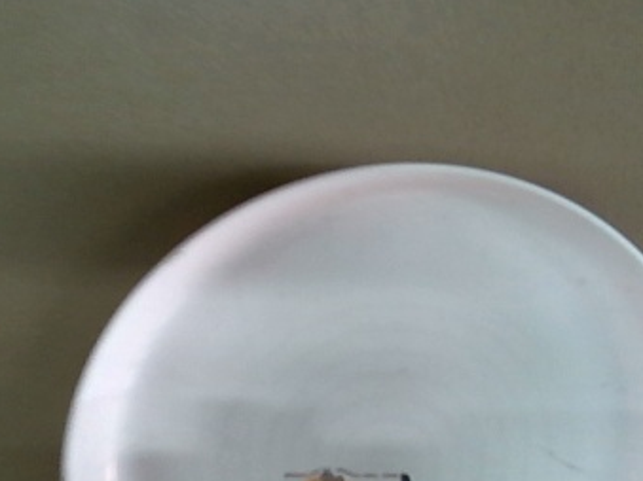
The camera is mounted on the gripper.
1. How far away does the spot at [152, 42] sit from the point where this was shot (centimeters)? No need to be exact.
It's 19 cm away.
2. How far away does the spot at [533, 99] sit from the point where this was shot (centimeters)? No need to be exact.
It's 20 cm away.
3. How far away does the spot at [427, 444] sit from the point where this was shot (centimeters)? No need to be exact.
It's 22 cm away.
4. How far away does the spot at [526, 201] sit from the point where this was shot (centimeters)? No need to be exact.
It's 19 cm away.
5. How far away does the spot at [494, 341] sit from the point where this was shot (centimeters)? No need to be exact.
It's 21 cm away.
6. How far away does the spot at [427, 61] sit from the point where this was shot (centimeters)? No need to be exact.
It's 20 cm away.
